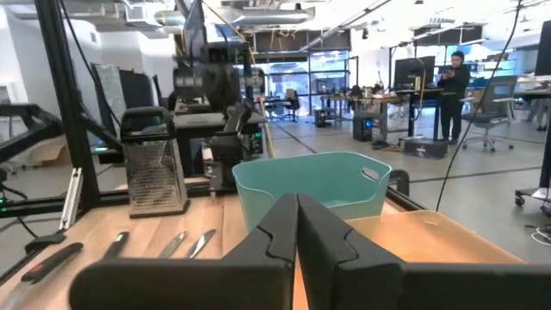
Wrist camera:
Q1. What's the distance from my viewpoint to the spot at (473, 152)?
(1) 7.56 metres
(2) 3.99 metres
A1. (2)

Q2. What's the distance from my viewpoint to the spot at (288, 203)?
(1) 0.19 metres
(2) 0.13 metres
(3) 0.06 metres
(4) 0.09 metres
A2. (4)

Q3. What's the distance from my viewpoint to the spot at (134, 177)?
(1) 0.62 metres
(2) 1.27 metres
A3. (1)

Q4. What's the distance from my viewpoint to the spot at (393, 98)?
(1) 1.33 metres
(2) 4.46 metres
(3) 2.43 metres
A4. (2)

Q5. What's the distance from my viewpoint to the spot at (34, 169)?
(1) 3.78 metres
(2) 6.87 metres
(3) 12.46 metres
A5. (1)

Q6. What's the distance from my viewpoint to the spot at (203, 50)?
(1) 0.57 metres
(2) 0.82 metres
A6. (1)

